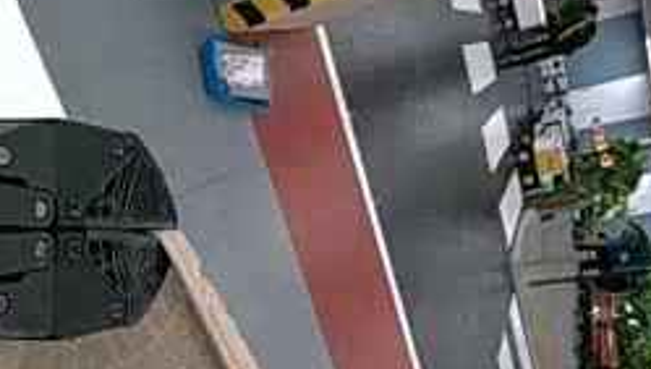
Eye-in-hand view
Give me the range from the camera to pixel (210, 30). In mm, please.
Looks like 2137 mm.
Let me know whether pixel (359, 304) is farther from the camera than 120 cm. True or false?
True
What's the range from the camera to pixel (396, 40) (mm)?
Estimated at 4209 mm.
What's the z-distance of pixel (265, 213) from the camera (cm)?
Roughly 221.0 cm.
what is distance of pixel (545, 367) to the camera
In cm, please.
Estimated at 697.2 cm.
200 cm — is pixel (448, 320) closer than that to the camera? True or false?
False
